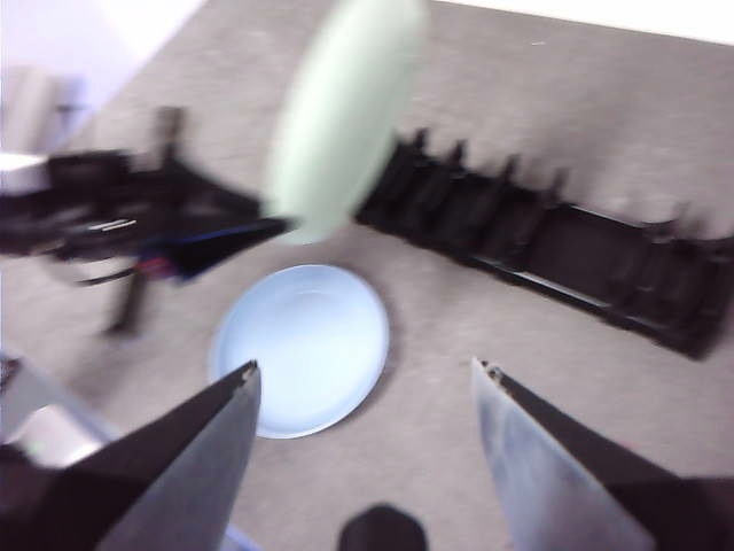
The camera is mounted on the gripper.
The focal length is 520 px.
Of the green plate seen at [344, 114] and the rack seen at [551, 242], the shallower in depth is the green plate.
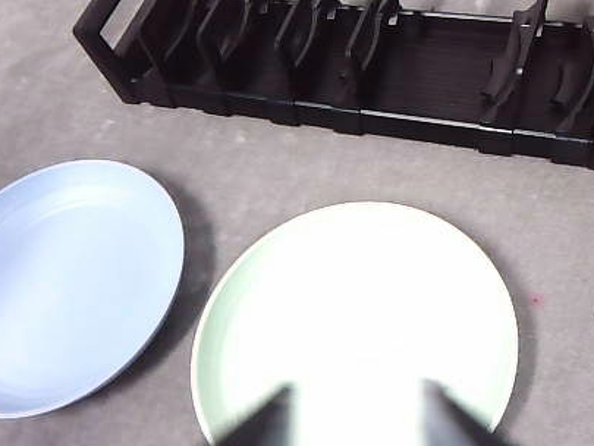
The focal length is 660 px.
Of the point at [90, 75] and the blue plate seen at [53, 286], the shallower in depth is the blue plate seen at [53, 286].
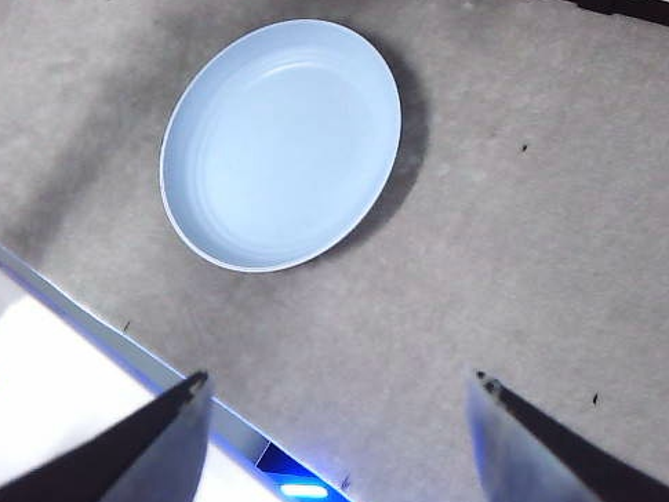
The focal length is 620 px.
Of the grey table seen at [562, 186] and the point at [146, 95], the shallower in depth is the grey table seen at [562, 186].
